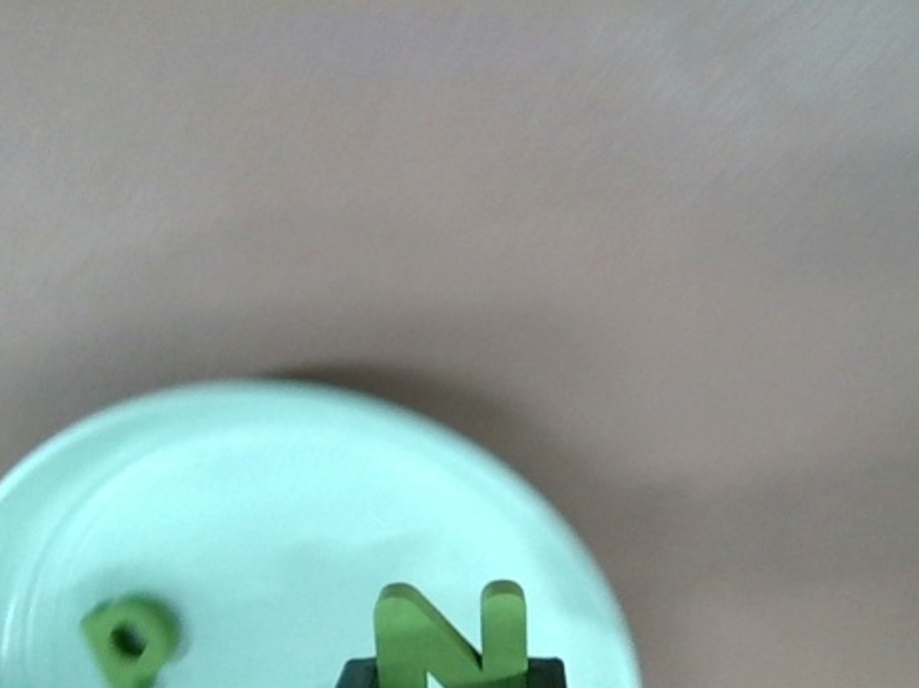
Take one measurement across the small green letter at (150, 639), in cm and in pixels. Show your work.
Real size ≈ 2.6 cm
Endpoints: (99, 665), (179, 625)
Size in the image = √((179 - 99)² + (665 - 625)²) = 89 px
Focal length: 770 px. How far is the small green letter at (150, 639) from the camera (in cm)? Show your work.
Distance = focal length · real size / size in the image = 770 · 2.6 / 89 = 22.5 cm
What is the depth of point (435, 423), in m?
0.220
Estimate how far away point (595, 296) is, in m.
0.209
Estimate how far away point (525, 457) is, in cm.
22.1
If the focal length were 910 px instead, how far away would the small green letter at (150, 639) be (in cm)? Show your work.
Distance = focal length · real size / size in the image = 910 · 2.6 / 89 = 26.6 cm
